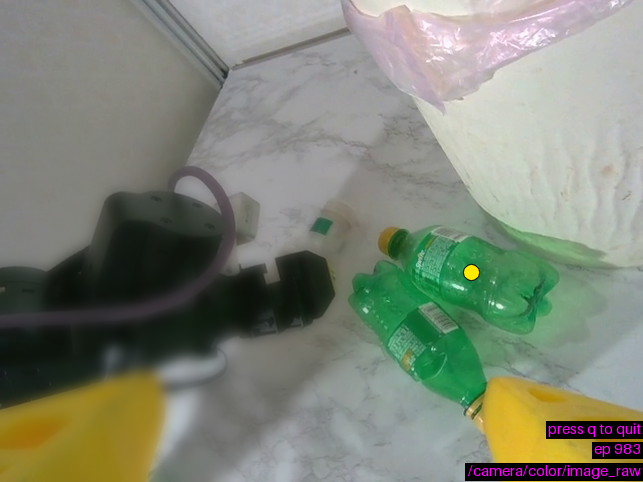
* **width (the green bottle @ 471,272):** 0.06 m
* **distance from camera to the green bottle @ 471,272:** 0.30 m
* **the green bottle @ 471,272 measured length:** 0.16 m
